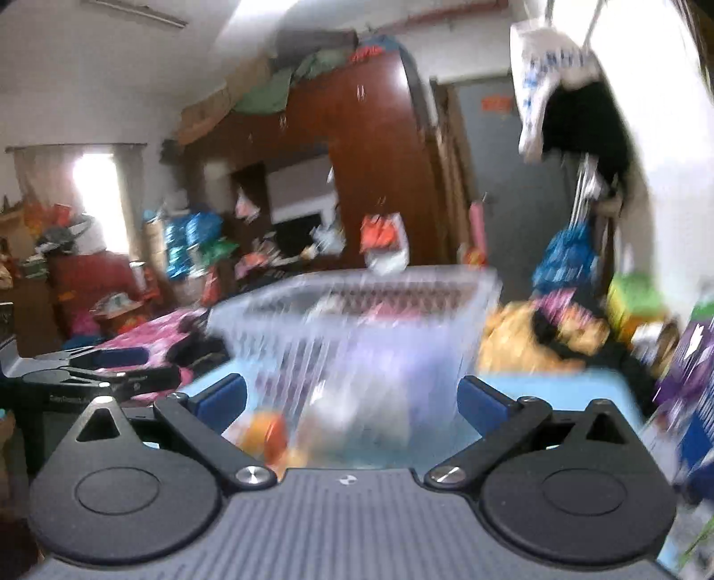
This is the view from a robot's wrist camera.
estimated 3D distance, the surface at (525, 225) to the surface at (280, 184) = 254 cm.
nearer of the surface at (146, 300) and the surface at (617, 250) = The surface at (617, 250).
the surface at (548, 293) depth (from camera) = 135 cm.
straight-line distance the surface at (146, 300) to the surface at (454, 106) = 352 cm.
